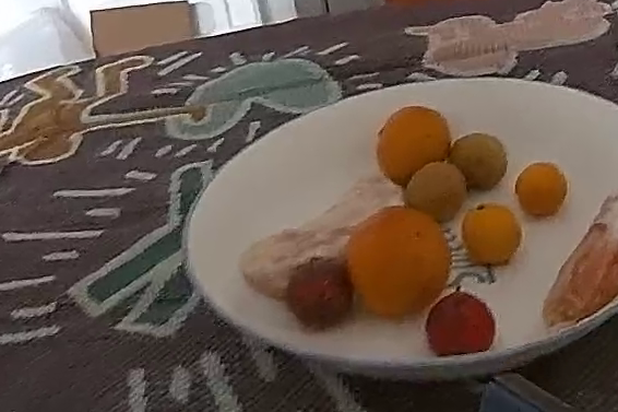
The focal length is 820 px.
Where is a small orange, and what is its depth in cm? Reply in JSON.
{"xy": [401, 257], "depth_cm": 29.5}
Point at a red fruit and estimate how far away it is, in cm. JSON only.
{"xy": [462, 327], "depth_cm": 27.1}
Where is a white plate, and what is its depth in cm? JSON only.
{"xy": [292, 174], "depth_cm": 38.6}
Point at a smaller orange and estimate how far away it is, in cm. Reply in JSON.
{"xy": [541, 188], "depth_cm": 33.3}
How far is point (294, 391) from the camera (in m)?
0.293
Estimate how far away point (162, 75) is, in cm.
62.3
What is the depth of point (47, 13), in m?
1.824
